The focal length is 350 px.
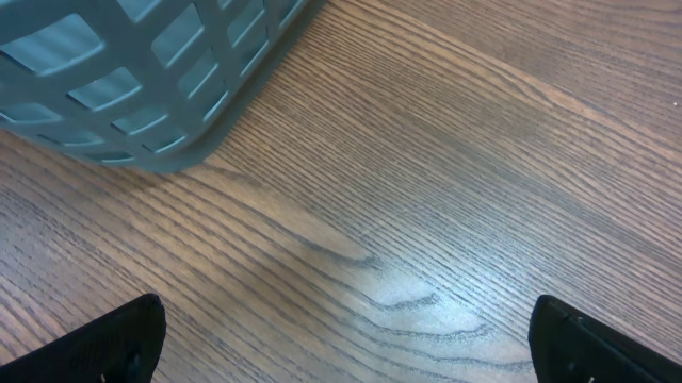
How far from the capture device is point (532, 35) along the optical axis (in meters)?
0.24

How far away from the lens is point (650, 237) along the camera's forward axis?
19.7cm

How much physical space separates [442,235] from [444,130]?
0.223 feet

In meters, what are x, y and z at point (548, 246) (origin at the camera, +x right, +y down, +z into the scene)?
(0.117, 0.031, 0.196)

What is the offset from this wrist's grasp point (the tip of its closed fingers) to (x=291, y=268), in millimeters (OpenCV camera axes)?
(-27, 8, 97)

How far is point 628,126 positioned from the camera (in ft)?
0.72

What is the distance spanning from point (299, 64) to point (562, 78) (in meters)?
0.18

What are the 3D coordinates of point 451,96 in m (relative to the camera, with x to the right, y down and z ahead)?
(0.071, -0.063, 0.227)

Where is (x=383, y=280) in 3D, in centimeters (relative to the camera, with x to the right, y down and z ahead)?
(2.2, 4.8, 19.0)

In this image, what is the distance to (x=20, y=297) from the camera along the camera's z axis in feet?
0.61

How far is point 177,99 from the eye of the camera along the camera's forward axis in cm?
13.6

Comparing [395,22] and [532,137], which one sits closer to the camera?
[532,137]

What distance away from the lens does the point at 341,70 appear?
0.23m

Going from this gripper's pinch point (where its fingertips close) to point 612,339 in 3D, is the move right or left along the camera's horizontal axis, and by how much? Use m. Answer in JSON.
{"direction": "right", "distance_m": 0.054}

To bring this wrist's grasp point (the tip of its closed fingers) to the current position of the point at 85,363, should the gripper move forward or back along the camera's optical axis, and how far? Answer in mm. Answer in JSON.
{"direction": "back", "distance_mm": 28}

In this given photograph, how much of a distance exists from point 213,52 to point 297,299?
127 millimetres

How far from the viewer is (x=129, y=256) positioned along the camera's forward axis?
0.19 m

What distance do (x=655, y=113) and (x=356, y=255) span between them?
0.713 ft

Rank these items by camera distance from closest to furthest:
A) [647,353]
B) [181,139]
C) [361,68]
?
1. [647,353]
2. [181,139]
3. [361,68]

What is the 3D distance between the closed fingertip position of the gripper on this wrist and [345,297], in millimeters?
95

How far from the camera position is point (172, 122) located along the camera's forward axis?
145mm

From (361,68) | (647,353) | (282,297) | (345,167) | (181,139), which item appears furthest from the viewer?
(361,68)

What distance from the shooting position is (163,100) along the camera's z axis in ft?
0.43

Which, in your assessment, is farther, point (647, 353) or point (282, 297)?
point (282, 297)

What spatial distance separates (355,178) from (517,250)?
0.332 feet

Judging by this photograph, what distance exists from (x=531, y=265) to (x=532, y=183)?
0.05m
